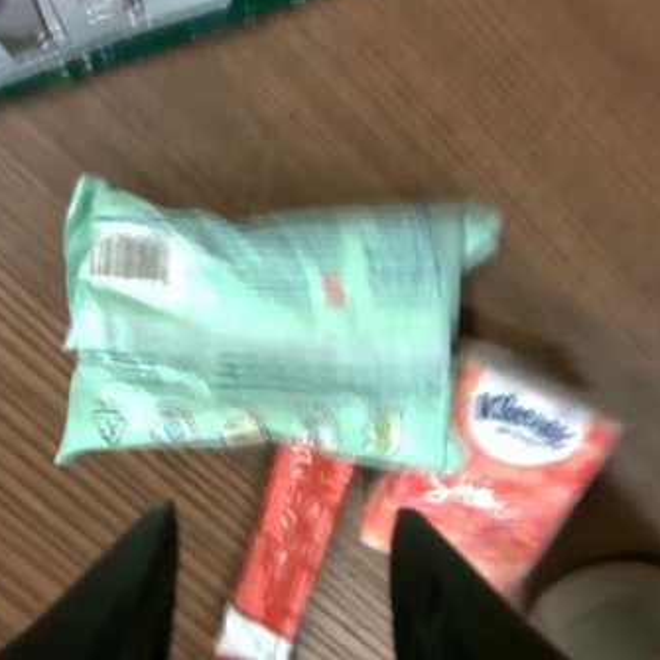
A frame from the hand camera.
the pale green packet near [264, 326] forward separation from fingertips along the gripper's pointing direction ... 82 mm.
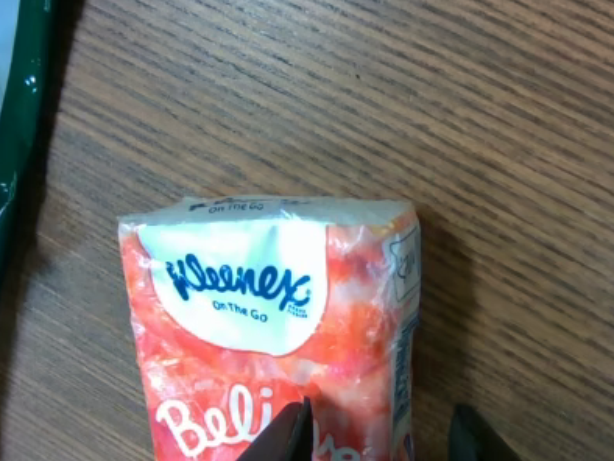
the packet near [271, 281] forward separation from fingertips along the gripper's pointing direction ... 6 mm.
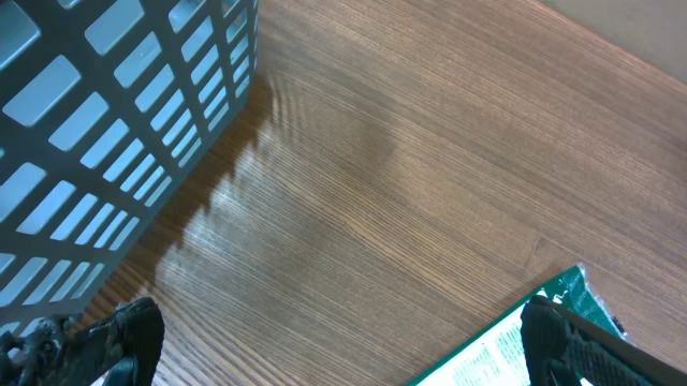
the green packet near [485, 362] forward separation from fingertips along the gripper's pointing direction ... 128 mm.
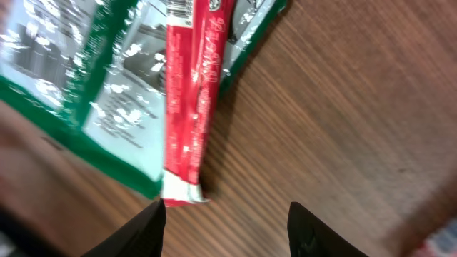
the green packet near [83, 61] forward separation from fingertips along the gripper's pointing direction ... 68 mm.
